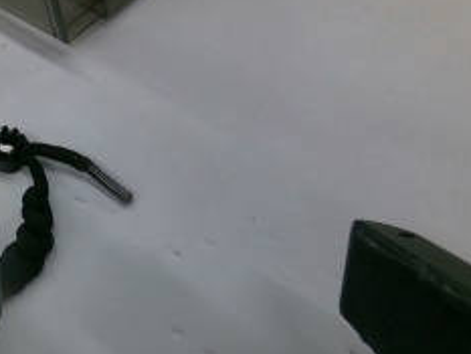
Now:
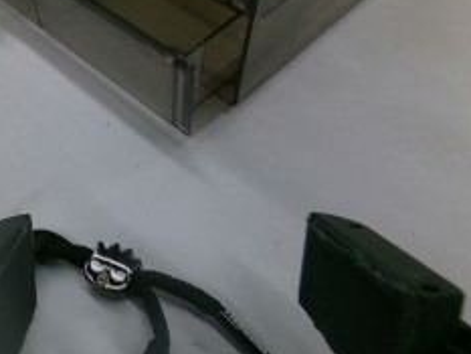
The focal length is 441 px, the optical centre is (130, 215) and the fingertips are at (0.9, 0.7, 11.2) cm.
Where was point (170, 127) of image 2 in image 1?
[55, 42]
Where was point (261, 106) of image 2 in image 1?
[133, 17]
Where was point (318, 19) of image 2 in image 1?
out of view
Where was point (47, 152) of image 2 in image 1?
out of view
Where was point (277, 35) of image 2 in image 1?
out of view
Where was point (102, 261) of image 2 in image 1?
out of view
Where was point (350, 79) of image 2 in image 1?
out of view
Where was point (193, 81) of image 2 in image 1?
out of view
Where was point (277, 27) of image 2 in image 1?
out of view
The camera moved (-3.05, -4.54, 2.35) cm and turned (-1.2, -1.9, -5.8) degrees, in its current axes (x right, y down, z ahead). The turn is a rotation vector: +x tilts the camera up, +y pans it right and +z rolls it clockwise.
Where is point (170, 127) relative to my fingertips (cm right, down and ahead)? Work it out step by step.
In image 1: (55, 42)
Lens distortion: small
Without the rotation = (55, 42) rotated by (1.2, 1.9, 5.8) degrees = (88, 26)
Disparity in y = 26 - 127 = -101 px
Pixels from centre = 26 - 215 = -189 px
Depth = (focal length · move down - pixels from centre · move ahead) / disparity = (441 · (-4.54) - (-189) · 2.35) / (-101) = (-2002.14 - (-444.15)) / (-101) = -1557.99 / (-101) = 15.4 cm
Right of the camera = (x - centre x) · depth / focal length = (170 - 130) · 15.4 / 441 = 1.4 cm
Down from the camera = (y - centre y) · depth / focal length = (127 - 215) · 15.4 / 441 = -3.1 cm
From the fingertips = (right, down, depth) - fingertips = (1.4, -3.1, 15.4) - (0.9, 0.7, 11.2) = (0.5, -3.8, 4.2) cm
Between the fingers? no
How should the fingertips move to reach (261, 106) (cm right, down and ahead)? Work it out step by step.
In image 1: (133, 17)
Lens distortion: small
Without the rotation = (133, 17) rotated by (1.2, 1.9, 5.8) degrees = (168, 8)
Disparity in y = 8 - 106 = -98 px
Pixels from centre = 8 - 215 = -207 px
Depth = (focal length · move down - pixels from centre · move ahead) / disparity = (441 · (-4.54) - (-207) · 2.35) / (-98) = (-2002.14 - (-486.45)) / (-98) = -1515.69 / (-98) = 15.5 cm
Right of the camera = (x - centre x) · depth / focal length = (261 - 130) · 15.5 / 441 = 4.6 cm
Down from the camera = (y - centre y) · depth / focal length = (106 - 215) · 15.5 / 441 = -3.8 cm
From the fingertips = (right, down, depth) - fingertips = (4.6, -3.8, 15.5) - (0.9, 0.7, 11.2) = (3.7, -4.5, 4.3) cm
Between the fingers? no
